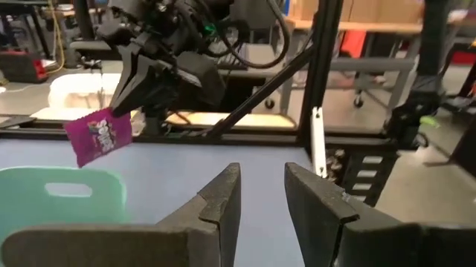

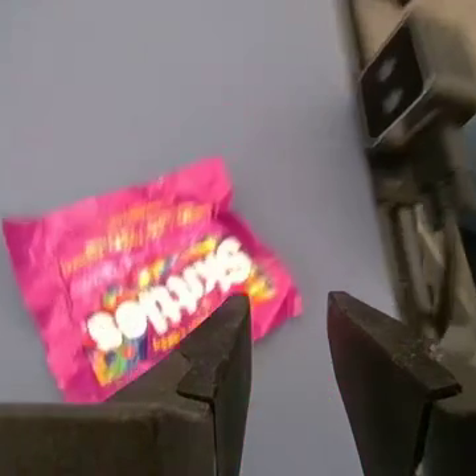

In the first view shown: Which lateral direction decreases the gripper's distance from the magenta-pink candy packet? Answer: left
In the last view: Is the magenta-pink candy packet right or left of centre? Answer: left
